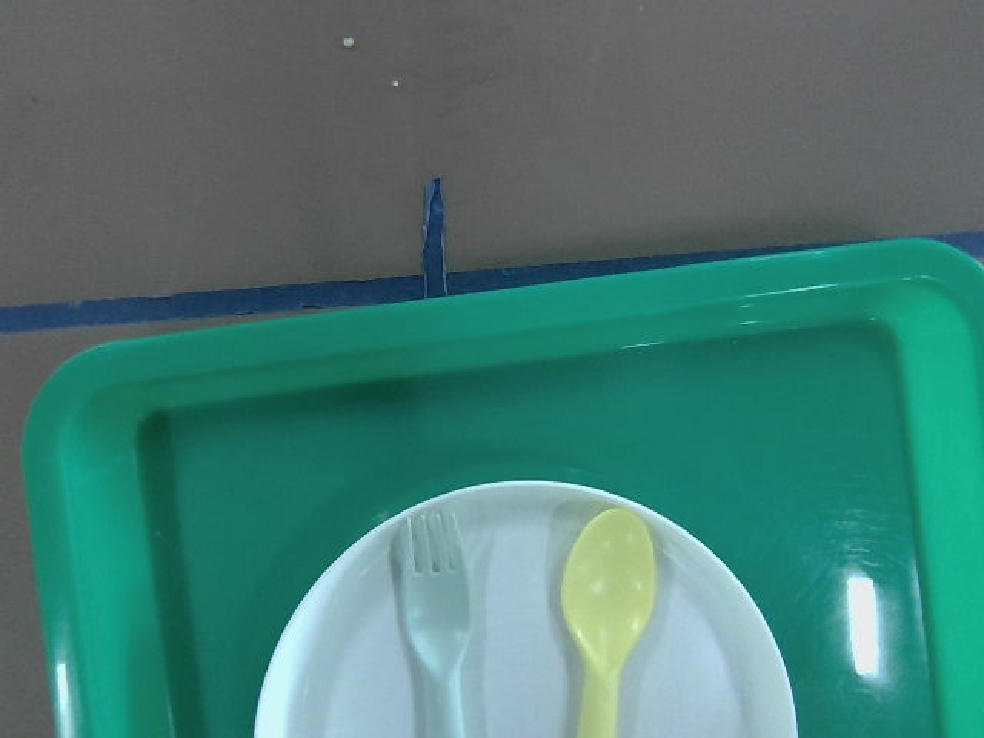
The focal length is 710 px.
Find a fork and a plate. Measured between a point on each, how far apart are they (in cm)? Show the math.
Fork: pixel (435, 603), depth ~ 25.5 cm
Plate: pixel (704, 672), depth ~ 25.8 cm
Difference across the image ~ 10.0 cm
Depth difference = 25.8 - 25.5 = 0.3 cm
Straight-line distance = sqrt(difference across the image**2 + depth difference**2) = sqrt(10.0**2 + 0.3**2) = 10.0 cm
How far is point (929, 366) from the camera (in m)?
0.26
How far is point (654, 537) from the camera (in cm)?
25.1
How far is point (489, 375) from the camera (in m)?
0.27
